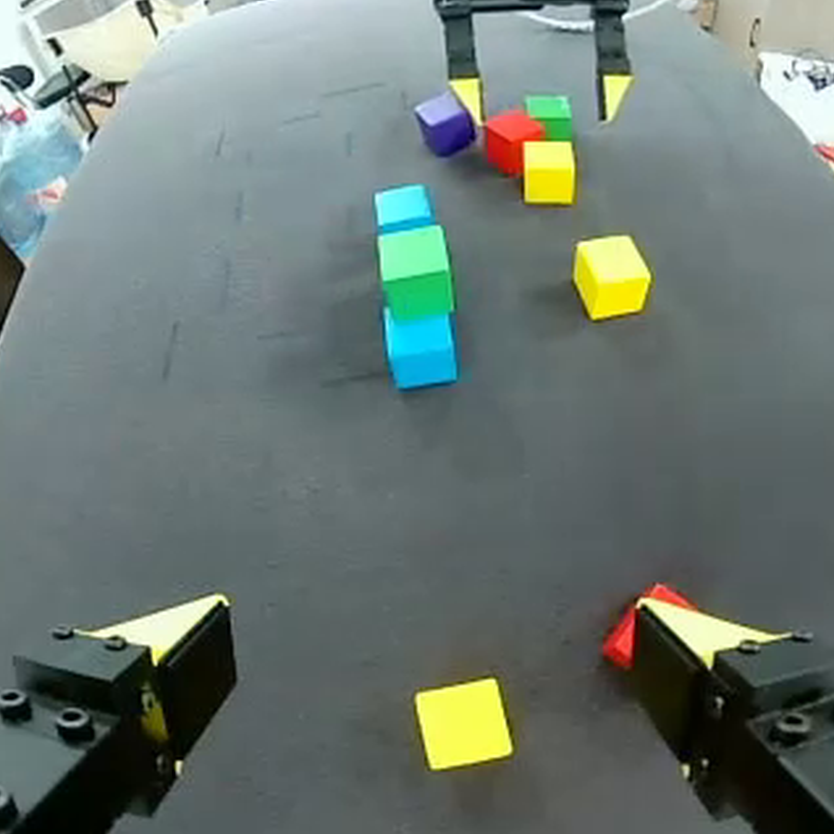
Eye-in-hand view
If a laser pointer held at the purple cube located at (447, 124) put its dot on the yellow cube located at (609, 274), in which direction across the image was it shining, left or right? right
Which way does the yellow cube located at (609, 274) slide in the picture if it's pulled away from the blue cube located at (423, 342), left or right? right
